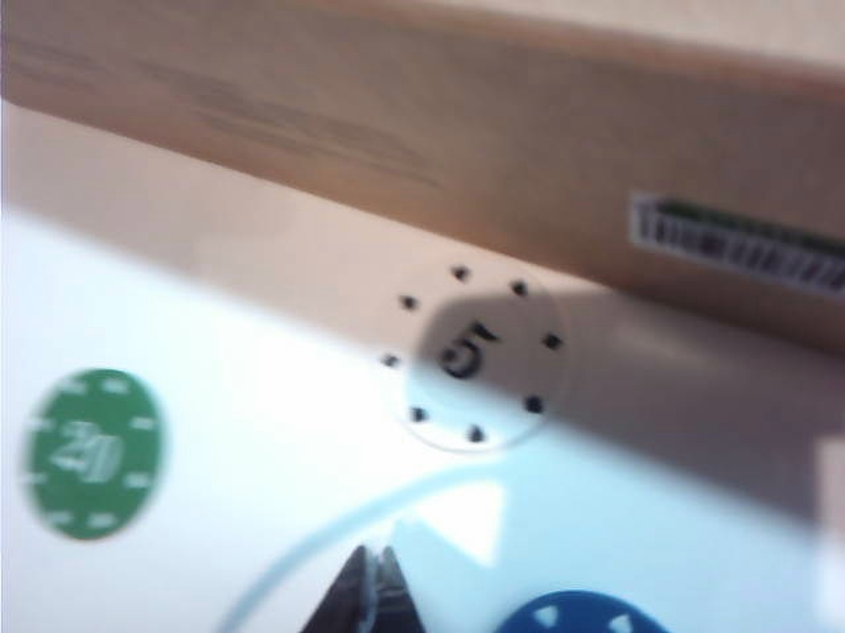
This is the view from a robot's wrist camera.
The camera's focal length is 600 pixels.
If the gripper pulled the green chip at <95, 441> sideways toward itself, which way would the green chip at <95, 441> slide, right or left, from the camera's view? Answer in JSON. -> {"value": "right"}
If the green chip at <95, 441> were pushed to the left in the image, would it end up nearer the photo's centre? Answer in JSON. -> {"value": "no"}
